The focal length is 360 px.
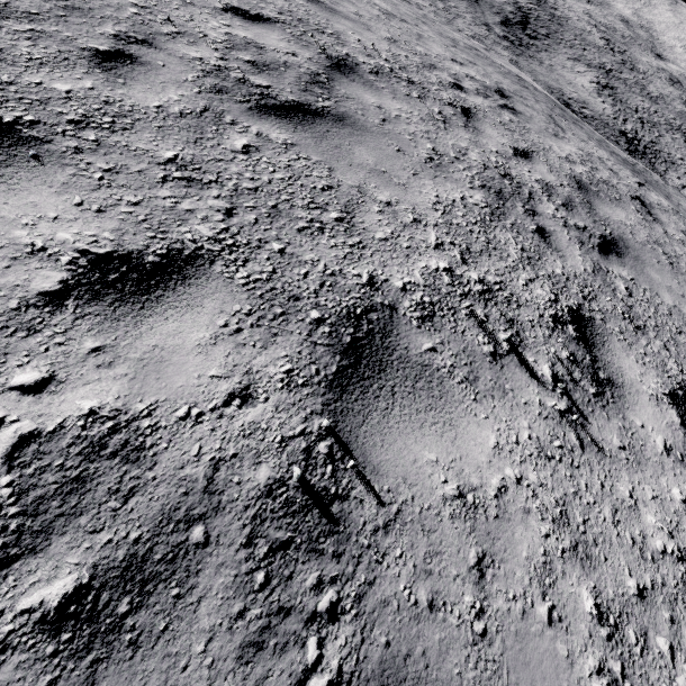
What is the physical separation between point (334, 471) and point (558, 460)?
1377 millimetres

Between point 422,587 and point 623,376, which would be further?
point 623,376

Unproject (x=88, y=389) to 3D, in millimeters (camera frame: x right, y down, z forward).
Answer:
(-924, 168, 1295)

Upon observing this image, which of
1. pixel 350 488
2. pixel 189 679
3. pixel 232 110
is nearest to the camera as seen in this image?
pixel 189 679

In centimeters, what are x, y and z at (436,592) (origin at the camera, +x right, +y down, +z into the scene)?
(36, 96, 141)

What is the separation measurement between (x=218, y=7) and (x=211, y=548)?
5.06m

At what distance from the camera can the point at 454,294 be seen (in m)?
2.58

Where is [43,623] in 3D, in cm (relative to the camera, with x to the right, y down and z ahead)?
(-80, 74, 96)

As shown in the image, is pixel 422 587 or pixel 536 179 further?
pixel 536 179

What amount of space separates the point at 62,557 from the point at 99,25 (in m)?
3.56

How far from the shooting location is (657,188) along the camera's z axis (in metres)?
13.7

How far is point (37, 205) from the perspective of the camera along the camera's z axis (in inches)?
63.7

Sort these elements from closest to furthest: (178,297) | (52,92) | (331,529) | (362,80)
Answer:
1. (331,529)
2. (178,297)
3. (52,92)
4. (362,80)

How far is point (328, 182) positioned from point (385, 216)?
1.65 feet

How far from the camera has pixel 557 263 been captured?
361 cm

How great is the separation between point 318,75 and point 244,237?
293 cm

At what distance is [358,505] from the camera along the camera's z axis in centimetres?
147

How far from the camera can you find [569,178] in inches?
224

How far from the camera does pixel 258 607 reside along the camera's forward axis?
1.16 m

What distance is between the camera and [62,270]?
1502 millimetres

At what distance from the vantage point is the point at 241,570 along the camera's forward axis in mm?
1195

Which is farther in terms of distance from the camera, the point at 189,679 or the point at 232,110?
the point at 232,110

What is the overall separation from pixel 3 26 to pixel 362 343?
3.03 m
